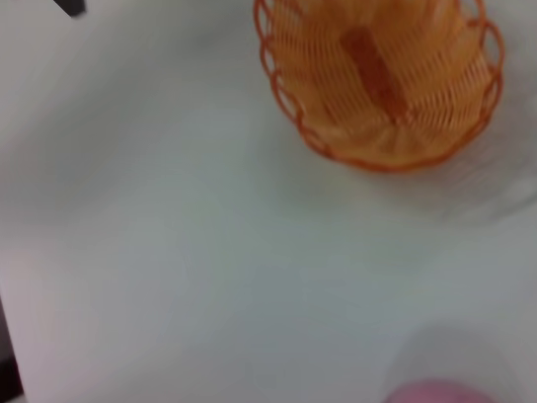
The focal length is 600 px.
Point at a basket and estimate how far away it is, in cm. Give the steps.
Location: (383, 67)
Edge pixels: (264, 67), (501, 67)
Size in pixels = 501 − 264 = 237 px
Real size ≈ 15.2 cm
Distance from the camera = focal length × real size ÷ size in pixels = 600 × 15.2 ÷ 237 = 38.5 cm
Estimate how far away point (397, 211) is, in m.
0.334
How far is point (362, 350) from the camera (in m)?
0.307
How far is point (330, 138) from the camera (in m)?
0.339
